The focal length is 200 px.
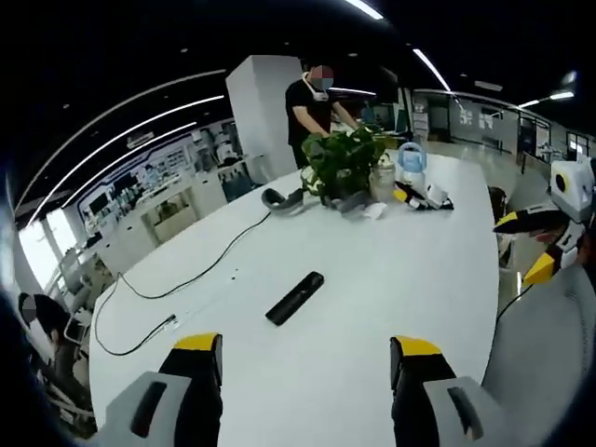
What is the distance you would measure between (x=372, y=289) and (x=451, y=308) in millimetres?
170

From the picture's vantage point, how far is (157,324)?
0.381 metres

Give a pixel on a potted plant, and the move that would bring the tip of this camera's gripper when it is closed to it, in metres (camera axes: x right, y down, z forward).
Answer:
[343, 163], offset (0.121, -0.303, 0.497)

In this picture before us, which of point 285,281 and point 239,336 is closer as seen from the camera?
point 239,336

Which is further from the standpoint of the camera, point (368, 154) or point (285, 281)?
point (368, 154)

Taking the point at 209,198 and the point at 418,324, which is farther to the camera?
the point at 209,198

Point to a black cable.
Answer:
(176, 288)

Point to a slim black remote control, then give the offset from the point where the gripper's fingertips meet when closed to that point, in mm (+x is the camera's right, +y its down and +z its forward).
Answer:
(294, 297), offset (-25, 70, 266)

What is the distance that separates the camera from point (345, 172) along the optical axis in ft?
2.080

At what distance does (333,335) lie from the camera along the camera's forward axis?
31.1 centimetres

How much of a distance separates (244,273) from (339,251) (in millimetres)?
256

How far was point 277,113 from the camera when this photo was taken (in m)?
2.067

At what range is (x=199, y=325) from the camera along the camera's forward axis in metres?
0.372

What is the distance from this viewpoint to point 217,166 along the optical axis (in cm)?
226.1

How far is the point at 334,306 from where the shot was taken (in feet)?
1.190

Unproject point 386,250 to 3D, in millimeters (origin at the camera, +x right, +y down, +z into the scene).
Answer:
(196, 29, 462)

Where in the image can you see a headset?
[284,198]

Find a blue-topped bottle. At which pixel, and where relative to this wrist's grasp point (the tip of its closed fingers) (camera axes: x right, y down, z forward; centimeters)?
(411, 166), offset (38.9, -32.2, 50.5)

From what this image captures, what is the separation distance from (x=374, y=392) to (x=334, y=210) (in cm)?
57.1

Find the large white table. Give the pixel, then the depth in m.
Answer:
(391, 270), 0.403 m

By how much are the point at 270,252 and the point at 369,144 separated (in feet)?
1.558

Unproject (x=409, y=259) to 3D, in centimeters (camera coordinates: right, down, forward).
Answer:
(23.7, 4.9, 41.7)

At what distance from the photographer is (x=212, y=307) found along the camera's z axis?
41.4 cm
